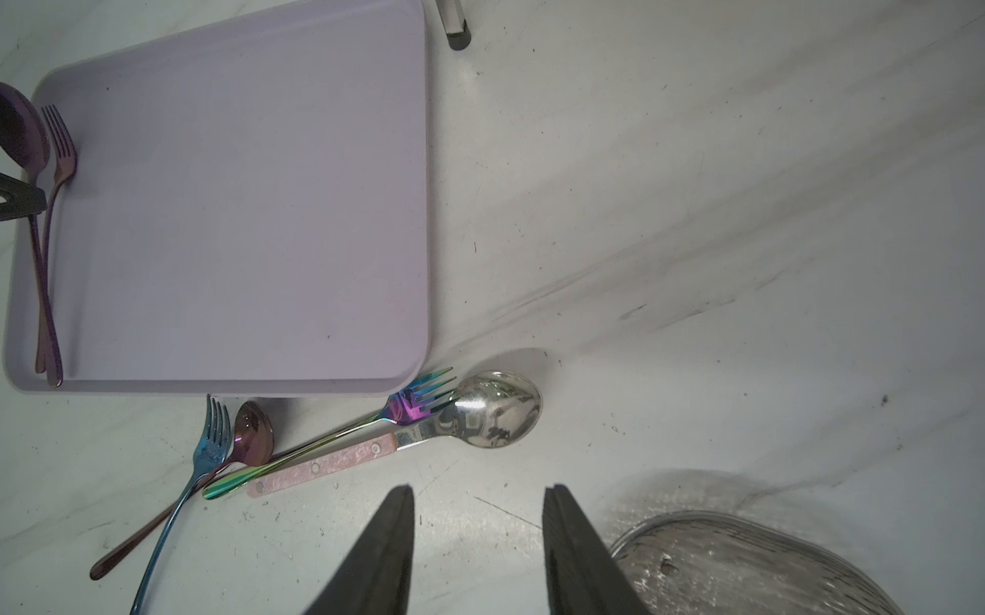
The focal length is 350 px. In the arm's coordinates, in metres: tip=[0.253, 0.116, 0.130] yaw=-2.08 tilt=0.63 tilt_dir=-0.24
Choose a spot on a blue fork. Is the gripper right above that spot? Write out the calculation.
Blue fork: pixel (217, 434)
Going straight down, the gripper lands at: (517, 435)
Offset right in the picture ≈ -0.213 m
Offset up in the picture ≈ -0.012 m
Picture right, in the arm's axes = (cos(yaw), sin(yaw)) = (cos(-2.08), sin(-2.08)) = (-0.487, -0.873)
Picture up, in the arm's axes = (-sin(yaw), cos(yaw)) = (0.873, -0.487)
Move = offset right * picture right + offset up * picture up = -0.213 * (-0.487, -0.873) + (-0.012) * (0.873, -0.487) = (0.093, 0.192) m
Target = tip + move = (0.253, 0.116) + (0.093, 0.192) = (0.346, 0.308) m
Distance to move = sqrt(0.093^2 + 0.192^2) = 0.213 m
Lined up (within 0.02 m)? 0.213 >= 0.02, so no
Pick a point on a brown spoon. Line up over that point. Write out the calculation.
Brown spoon: pixel (251, 430)
Going straight down, the gripper lands at: (517, 435)
Offset right in the picture ≈ -0.180 m
Offset up in the picture ≈ -0.008 m
Picture right, in the arm's axes = (cos(yaw), sin(yaw)) = (cos(-2.08), sin(-2.08)) = (-0.487, -0.873)
Picture up, in the arm's axes = (-sin(yaw), cos(yaw)) = (0.873, -0.487)
Move = offset right * picture right + offset up * picture up = -0.180 * (-0.487, -0.873) + (-0.008) * (0.873, -0.487) = (0.081, 0.161) m
Target = tip + move = (0.253, 0.116) + (0.081, 0.161) = (0.334, 0.277) m
Distance to move = sqrt(0.081^2 + 0.161^2) = 0.180 m
Already lined up (within 0.02 m)? 0.180 >= 0.02, so no
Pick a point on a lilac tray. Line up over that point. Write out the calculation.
Lilac tray: pixel (241, 227)
Going straight down, the gripper lands at: (517, 435)
Offset right in the picture ≈ -0.207 m
Offset up in the picture ≈ 0.128 m
Picture right, in the arm's axes = (cos(yaw), sin(yaw)) = (cos(-2.08), sin(-2.08)) = (-0.487, -0.873)
Picture up, in the arm's axes = (-sin(yaw), cos(yaw)) = (0.873, -0.487)
Move = offset right * picture right + offset up * picture up = -0.207 * (-0.487, -0.873) + 0.128 * (0.873, -0.487) = (0.213, 0.118) m
Target = tip + move = (0.253, 0.116) + (0.213, 0.118) = (0.466, 0.234) m
Distance to move = sqrt(0.213^2 + 0.118^2) = 0.244 m
Already lined up (within 0.02 m)? 0.244 >= 0.02, so no
